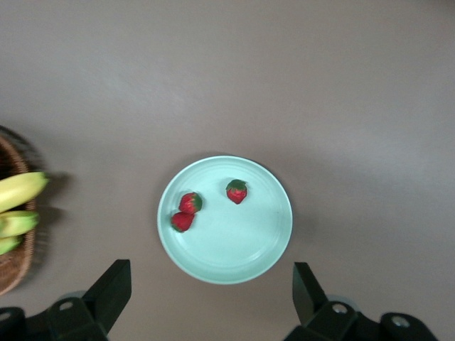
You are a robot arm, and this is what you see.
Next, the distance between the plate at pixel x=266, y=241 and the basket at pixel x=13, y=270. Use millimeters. They're about 395 mm apart.
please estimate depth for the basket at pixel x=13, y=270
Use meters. 0.426 m, roughly.
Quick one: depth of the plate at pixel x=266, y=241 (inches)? I'd say 16.8 in.
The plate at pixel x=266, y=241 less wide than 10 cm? No
